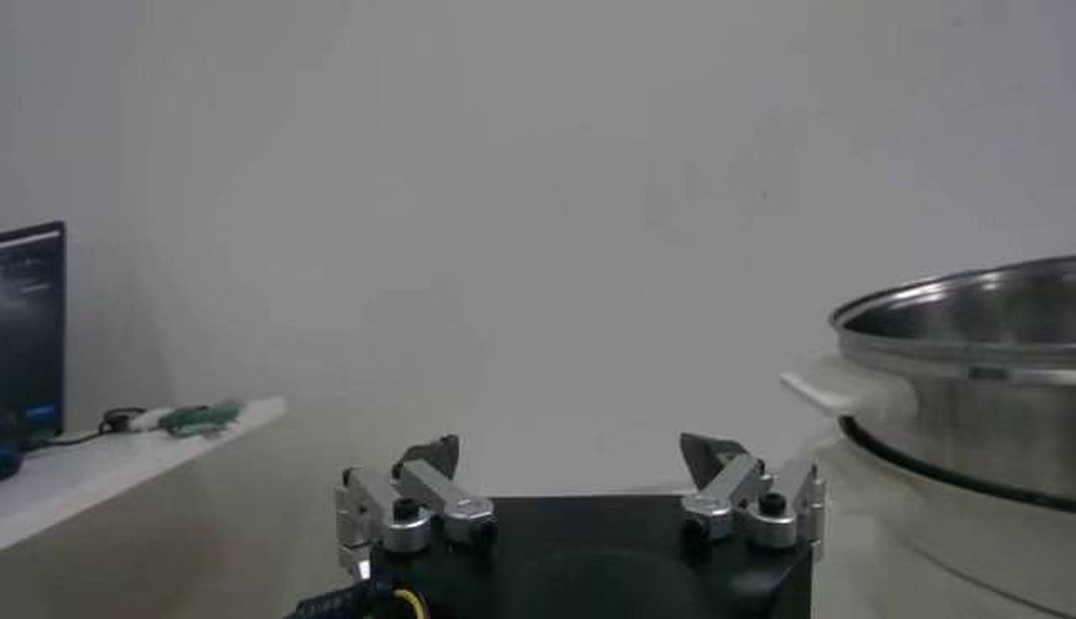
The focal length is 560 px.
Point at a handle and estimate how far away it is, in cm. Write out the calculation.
Pixel: (846, 389)
Edge pixels: (791, 371), (916, 413)
Size in pixels = sqrt((916 - 791)^2 + (413 - 371)^2) = 132 px
Real size ≈ 7.9 cm
Distance = focal length * real size / size in pixels = 560 * 7.9 / 132 = 33.5 cm
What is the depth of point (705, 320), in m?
0.651
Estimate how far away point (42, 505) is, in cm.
36.1
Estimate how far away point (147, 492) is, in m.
0.778
